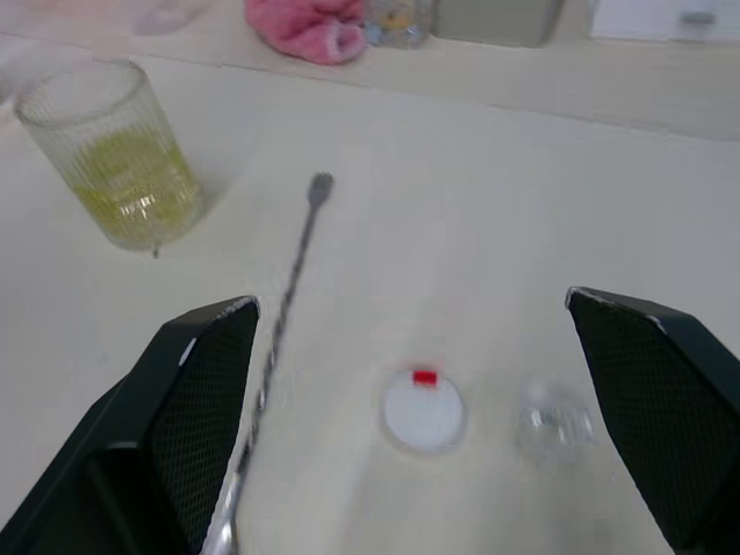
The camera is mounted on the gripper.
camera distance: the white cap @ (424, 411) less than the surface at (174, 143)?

yes

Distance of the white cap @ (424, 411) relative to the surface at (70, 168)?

23.0 centimetres

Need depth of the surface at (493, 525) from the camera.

18.0 centimetres

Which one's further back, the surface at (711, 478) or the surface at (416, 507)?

the surface at (416, 507)

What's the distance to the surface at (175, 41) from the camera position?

49.2 centimetres

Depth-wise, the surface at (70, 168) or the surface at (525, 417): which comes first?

the surface at (525, 417)

